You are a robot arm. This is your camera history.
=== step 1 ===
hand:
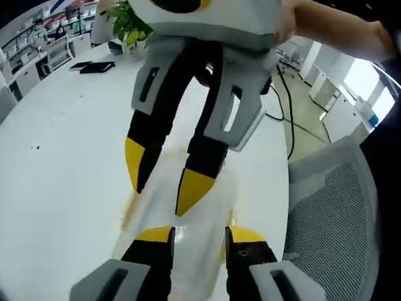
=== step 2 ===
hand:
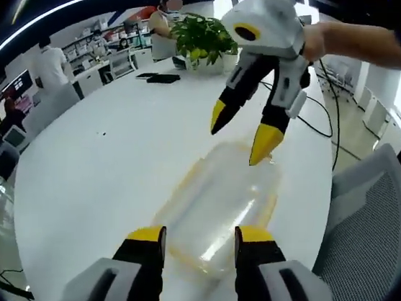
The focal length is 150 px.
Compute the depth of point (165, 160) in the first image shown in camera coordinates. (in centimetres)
The distance from the camera to point (165, 160) in the first image shown is 26.2 cm.
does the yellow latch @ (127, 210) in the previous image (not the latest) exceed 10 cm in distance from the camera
Yep
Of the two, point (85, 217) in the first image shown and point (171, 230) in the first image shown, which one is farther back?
Of point (85, 217) in the first image shown and point (171, 230) in the first image shown, the one farther from the camera is point (85, 217) in the first image shown.
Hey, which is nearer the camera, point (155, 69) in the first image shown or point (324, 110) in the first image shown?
For point (155, 69) in the first image shown versus point (324, 110) in the first image shown, closer to the camera is point (155, 69) in the first image shown.
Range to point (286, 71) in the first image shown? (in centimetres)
The estimated depth of point (286, 71) in the first image shown from the camera is 323.9 cm.
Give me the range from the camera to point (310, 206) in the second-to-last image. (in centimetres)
The image puts point (310, 206) in the second-to-last image at a depth of 22.9 cm.
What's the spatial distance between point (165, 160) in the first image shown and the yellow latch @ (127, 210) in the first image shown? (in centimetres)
The segment joining point (165, 160) in the first image shown and the yellow latch @ (127, 210) in the first image shown has a length of 10.8 cm.
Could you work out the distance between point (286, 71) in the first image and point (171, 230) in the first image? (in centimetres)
Straight-line distance, point (286, 71) in the first image to point (171, 230) in the first image: 449.3 cm.
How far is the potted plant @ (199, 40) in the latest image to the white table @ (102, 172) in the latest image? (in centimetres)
A straight line from the potted plant @ (199, 40) in the latest image to the white table @ (102, 172) in the latest image would be 61.7 cm long.
